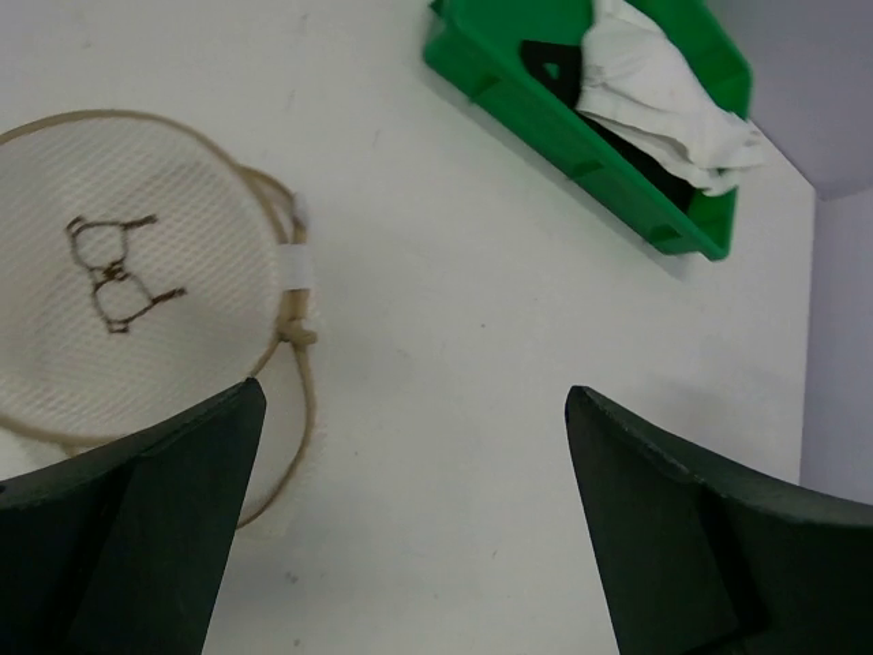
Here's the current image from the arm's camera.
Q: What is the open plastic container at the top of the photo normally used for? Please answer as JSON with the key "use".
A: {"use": "holding or storing items"}
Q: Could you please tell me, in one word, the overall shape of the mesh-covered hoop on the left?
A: Round
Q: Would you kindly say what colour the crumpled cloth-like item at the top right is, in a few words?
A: It is white.
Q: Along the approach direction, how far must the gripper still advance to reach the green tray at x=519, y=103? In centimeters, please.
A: Something like 32 cm.
